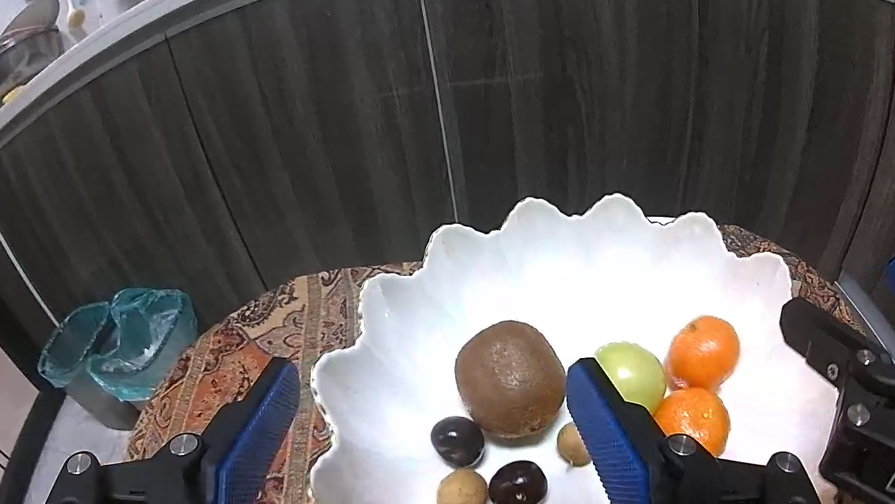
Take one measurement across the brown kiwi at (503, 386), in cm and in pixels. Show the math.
Real size ~ 5.2 cm
Opposite edges: (465, 407), (558, 358)
Size in the image = sqrt((558 - 465)**2 + (407 - 358)**2) = 105 px
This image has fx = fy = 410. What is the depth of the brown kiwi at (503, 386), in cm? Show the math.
Distance from the camera = focal length * real size / size in the image = 410 * 5.2 / 105 = 20.3 cm
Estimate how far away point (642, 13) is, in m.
0.484
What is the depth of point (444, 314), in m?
0.250
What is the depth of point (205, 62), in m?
0.505
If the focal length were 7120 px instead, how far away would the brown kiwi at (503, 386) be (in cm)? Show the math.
Distance from the camera = focal length * real size / size in the image = 7120 * 5.2 / 105 = 352.6 cm
